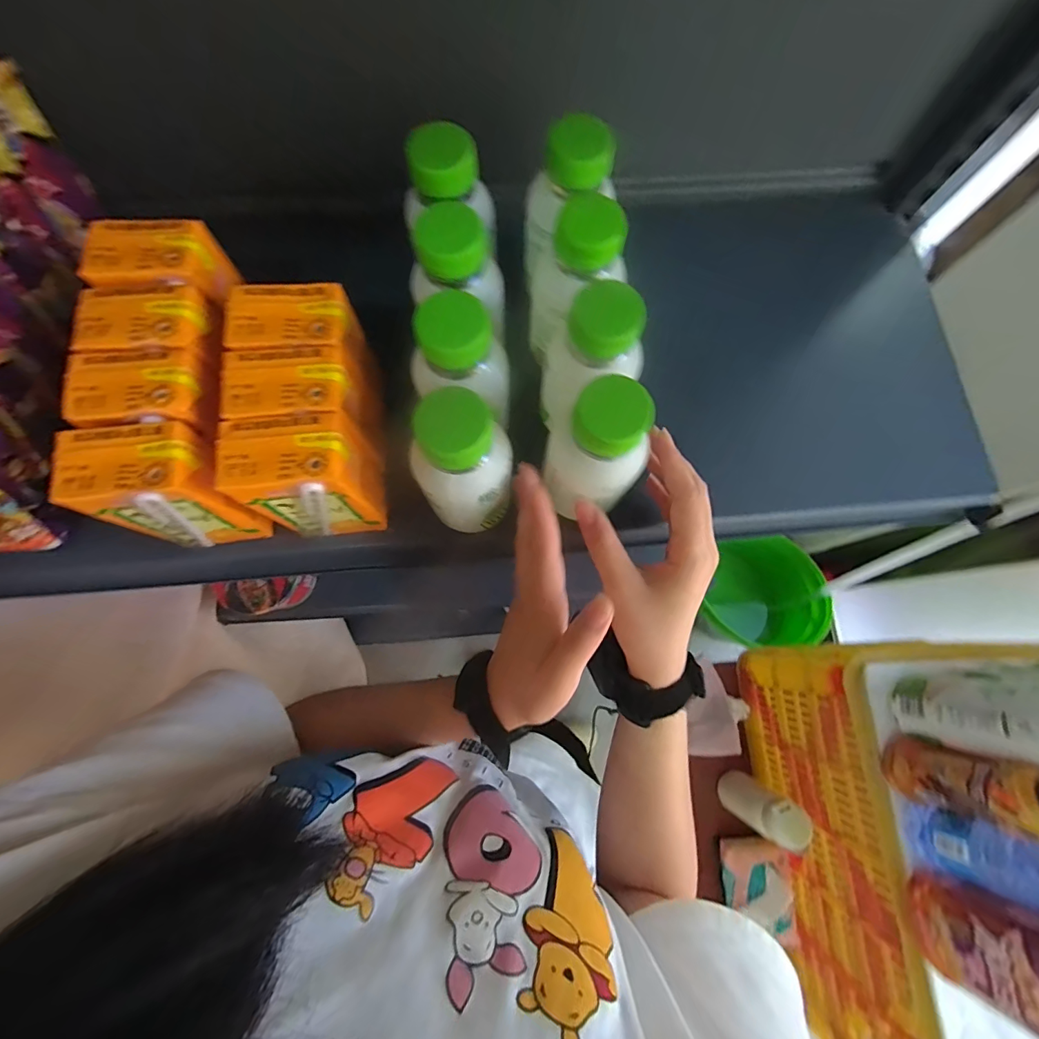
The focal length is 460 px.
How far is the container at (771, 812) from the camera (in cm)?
75.6
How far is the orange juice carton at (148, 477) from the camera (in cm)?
29.2
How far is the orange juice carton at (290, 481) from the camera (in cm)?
29.6
